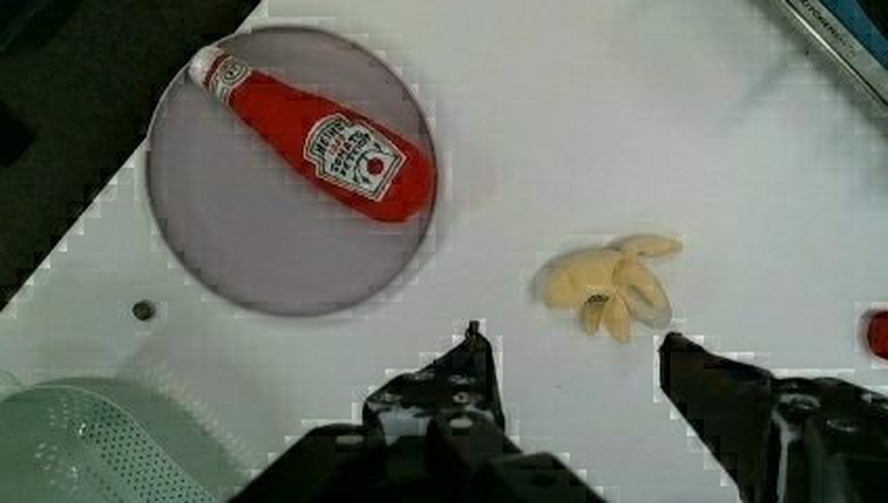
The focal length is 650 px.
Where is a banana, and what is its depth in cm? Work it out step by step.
Pixel: (606, 283)
Edge pixels: (553, 276), (665, 293)
Size in the image = √((665 − 553)² + (293 − 276)²) = 113 px
Physical size ≈ 9.6 cm
Distance from the camera = focal length × physical size / size in the image = 650 × 9.6 / 113 = 55.2 cm
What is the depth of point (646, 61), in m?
0.58
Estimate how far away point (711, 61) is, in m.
0.58
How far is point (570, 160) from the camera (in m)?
0.58
